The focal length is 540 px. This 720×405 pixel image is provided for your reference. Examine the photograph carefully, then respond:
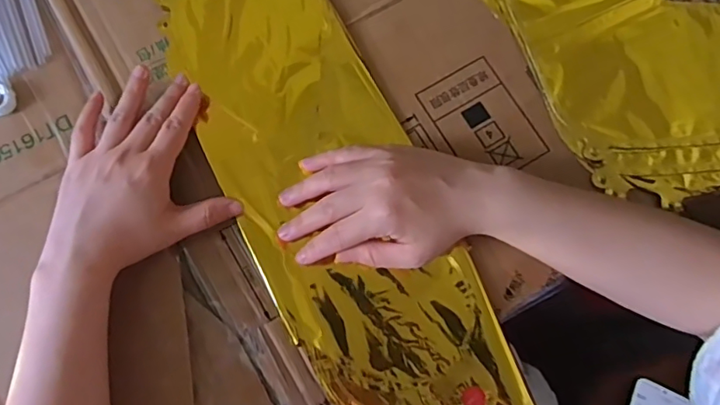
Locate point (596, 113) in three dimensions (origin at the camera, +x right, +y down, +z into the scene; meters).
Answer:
(0.183, -0.070, 0.438)

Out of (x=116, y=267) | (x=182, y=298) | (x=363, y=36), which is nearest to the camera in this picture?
(x=116, y=267)

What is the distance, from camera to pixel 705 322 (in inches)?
15.41

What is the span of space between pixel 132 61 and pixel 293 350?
0.821 ft

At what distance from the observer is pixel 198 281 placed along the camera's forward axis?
1.239 feet

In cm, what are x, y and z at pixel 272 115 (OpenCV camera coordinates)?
(-6.7, -6.6, 39.9)

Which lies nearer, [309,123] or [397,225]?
[397,225]

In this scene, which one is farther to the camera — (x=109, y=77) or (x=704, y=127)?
(x=704, y=127)

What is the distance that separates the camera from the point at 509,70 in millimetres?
435

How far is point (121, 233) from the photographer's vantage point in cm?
33.5

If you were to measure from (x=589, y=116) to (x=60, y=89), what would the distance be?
412mm

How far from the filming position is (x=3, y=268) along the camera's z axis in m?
0.35

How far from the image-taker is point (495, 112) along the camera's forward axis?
1.402 feet

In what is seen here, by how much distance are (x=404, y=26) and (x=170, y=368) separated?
314 mm

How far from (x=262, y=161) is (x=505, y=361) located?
224 mm

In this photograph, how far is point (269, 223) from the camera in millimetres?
389

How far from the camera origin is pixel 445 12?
44.3 cm

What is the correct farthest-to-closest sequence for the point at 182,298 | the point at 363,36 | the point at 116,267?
the point at 363,36
the point at 182,298
the point at 116,267

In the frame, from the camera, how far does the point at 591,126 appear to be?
0.44 meters

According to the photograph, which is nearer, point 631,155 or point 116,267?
point 116,267

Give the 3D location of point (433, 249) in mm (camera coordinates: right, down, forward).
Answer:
(47, 31, 365)

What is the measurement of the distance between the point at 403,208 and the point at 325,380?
0.13 meters

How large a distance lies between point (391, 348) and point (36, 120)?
0.31 m
